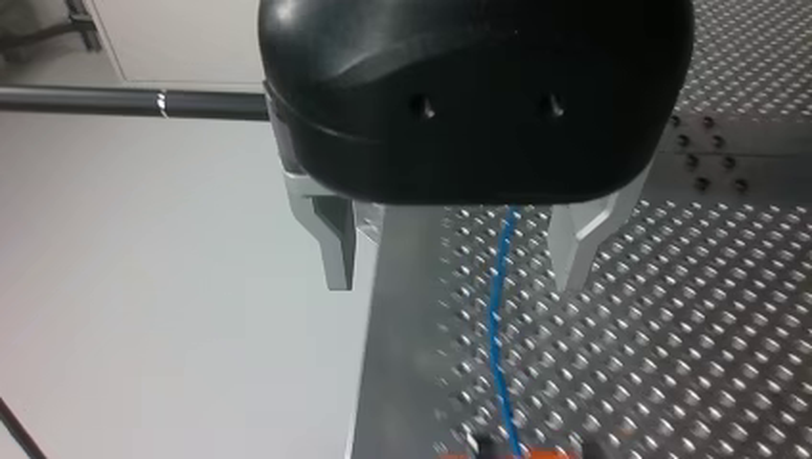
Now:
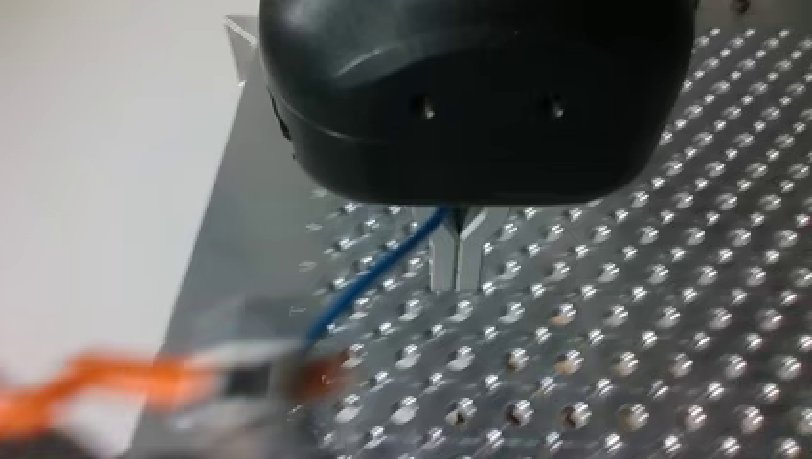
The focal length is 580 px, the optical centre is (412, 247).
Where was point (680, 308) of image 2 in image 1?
[705, 421]
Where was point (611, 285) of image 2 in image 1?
[655, 403]
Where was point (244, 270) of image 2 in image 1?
[396, 382]
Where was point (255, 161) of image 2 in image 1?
[395, 301]
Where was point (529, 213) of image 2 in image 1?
[593, 346]
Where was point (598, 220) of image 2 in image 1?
[643, 353]
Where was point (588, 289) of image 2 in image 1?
[639, 405]
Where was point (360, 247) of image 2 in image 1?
[475, 368]
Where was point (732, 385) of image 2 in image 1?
out of view
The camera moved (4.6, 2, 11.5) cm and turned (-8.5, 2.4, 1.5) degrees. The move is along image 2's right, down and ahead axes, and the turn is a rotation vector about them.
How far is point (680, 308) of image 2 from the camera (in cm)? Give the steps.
Same point in image 1: (705, 421)
Lens distortion: small
Corrected for the turn = (705, 421) rotated by (8.5, -2.4, -1.5) degrees = (670, 321)
Parallax in y = 321 - 308 = 13 px
Pixels from centre = 321 - 247 = 74 px
Depth = (focal length × move down - pixels from centre × move ahead) / parallax = (580 × 2 - 74 × 11.5) / 13 = (1160 - 851) / 13 = 309 / 13 = 23.8 cm
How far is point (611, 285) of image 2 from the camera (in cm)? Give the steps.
Same point in image 1: (655, 403)
Lens distortion: small
Corrected for the turn = (655, 403) rotated by (8.5, -2.4, -1.5) degrees = (624, 306)
Parallax in y = 306 - 285 = 21 px
Pixels from centre = 306 - 247 = 59 px
Depth = (focal length × move down - pixels from centre × move ahead) / parallax = (580 × 2 - 59 × 11.5) / 21 = (1160 - 678.5) / 21 = 481.5 / 21 = 22.9 cm
